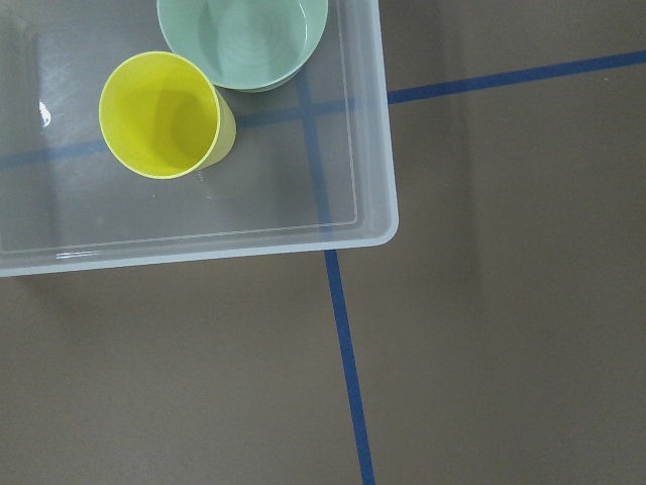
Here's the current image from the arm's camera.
> Please tell me the depth of the spot at pixel (573, 89) as seen from the camera. Round it.
38cm.
> Compute the depth of the spot at pixel (566, 415) in camera coordinates. Round it.
38cm.
> What depth would a depth sensor at the camera report for the spot at pixel (52, 289)? Round it.
38cm.
> please estimate depth for the spot at pixel (150, 226)
Round it.
38cm.
> If I'm looking through this camera, how far away is the spot at pixel (599, 318)? Round it.
38cm.
> Let me know the depth of the spot at pixel (551, 245). Round it.
38cm.
> So how far away from us is the spot at pixel (273, 395) in this picture? Round it.
38cm.
